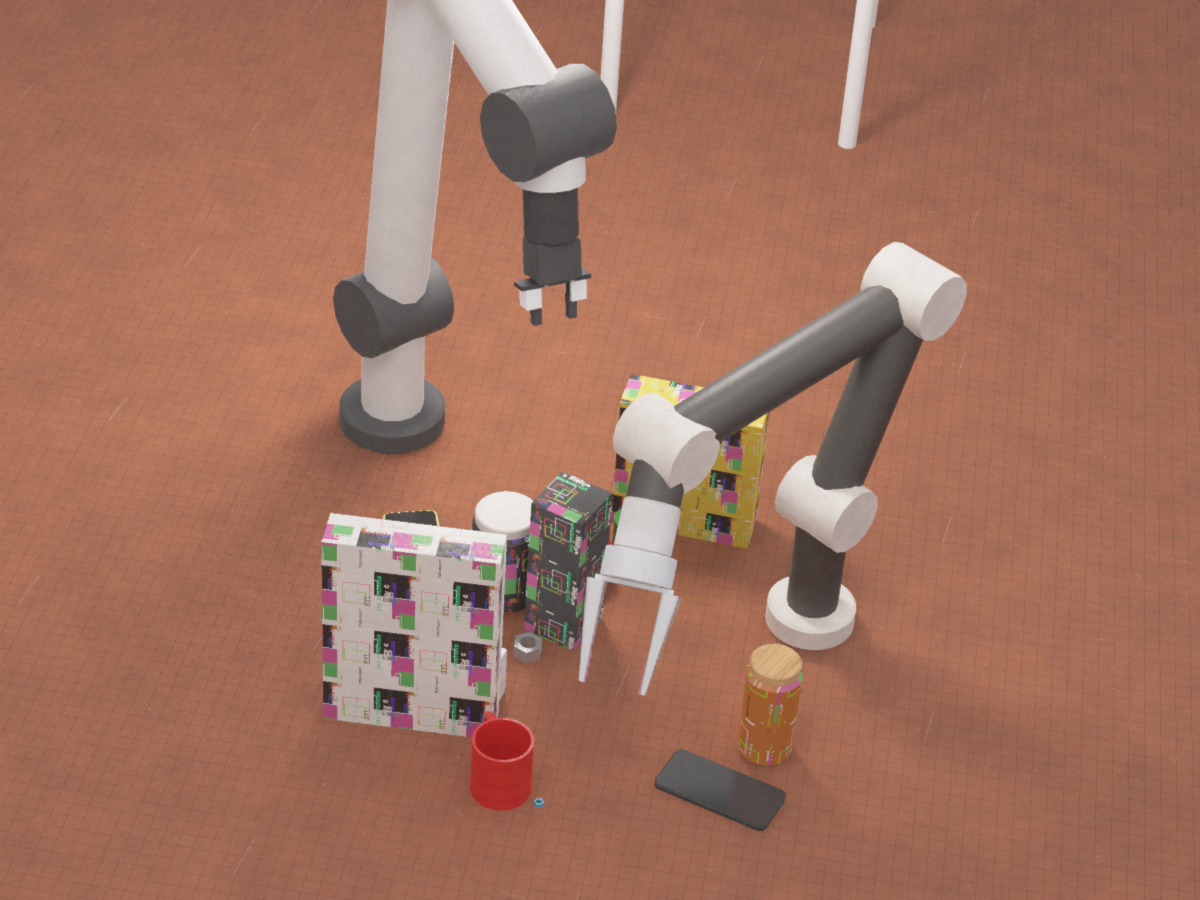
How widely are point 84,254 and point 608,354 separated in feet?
2.536

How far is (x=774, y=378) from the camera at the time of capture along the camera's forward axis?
3072mm

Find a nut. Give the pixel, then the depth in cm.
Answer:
(527,642), 327.1 cm

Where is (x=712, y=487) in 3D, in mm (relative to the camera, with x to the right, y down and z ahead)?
(142, 47, 3393)

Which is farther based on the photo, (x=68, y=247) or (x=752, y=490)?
(x=68, y=247)

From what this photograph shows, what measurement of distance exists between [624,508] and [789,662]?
0.257 meters

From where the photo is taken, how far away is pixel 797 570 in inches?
128.46

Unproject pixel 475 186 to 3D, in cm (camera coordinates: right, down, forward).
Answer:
(-18.7, -39.6, 405.6)

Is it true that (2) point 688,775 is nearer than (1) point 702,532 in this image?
Yes

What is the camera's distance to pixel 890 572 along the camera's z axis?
134.70 inches

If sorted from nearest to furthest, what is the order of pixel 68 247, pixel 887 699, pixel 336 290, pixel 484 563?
pixel 484 563 → pixel 887 699 → pixel 336 290 → pixel 68 247

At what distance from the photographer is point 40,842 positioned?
2.984 m

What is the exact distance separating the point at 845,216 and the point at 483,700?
1244mm

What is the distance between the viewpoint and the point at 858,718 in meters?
3.212

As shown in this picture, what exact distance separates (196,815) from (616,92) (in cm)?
160.4

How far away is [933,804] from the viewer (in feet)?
10.198

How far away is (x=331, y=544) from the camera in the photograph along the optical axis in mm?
2988

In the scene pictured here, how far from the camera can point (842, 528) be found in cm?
318.1
